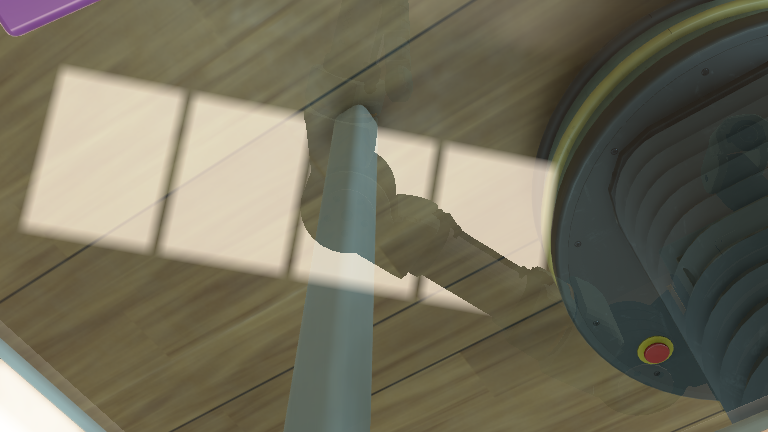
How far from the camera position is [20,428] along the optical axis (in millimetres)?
362

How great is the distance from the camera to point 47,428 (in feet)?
1.231

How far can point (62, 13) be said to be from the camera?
0.910ft

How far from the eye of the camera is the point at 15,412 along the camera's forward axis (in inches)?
14.30

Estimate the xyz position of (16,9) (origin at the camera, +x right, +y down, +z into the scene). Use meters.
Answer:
(-0.138, -0.077, 0.276)

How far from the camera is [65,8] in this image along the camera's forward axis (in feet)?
0.905

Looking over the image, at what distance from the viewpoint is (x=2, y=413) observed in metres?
0.358

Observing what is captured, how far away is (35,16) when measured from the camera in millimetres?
277

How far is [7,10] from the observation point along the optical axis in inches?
10.86

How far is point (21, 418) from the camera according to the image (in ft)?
1.196
